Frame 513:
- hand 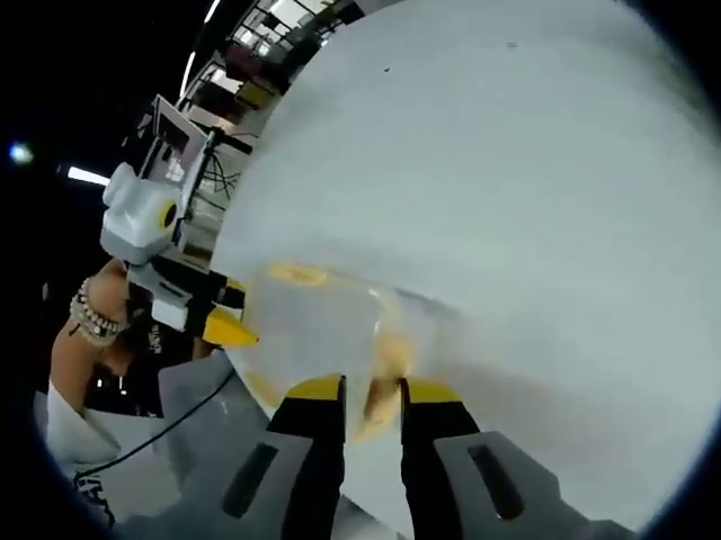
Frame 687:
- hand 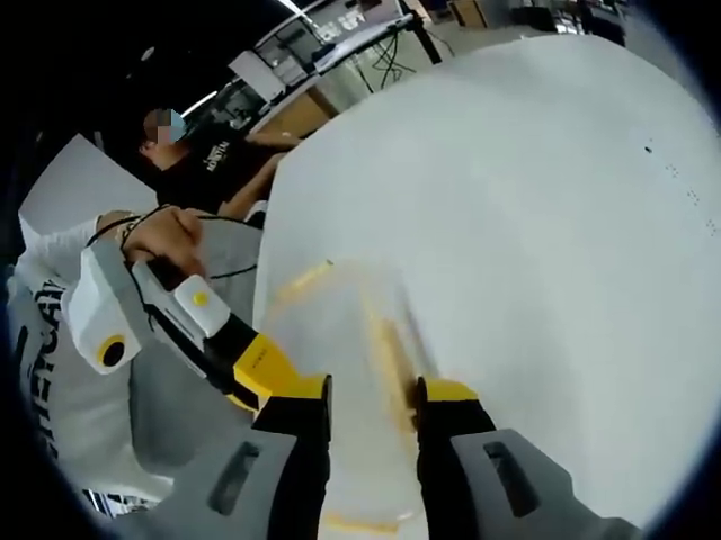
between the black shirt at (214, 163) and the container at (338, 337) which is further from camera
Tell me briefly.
The black shirt is the farther one.
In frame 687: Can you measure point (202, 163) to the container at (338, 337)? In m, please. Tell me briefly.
roughly 0.874 metres
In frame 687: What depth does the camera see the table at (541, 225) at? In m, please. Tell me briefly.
Looks like 0.160 metres.
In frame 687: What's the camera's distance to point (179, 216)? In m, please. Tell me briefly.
The depth is 0.127 metres.
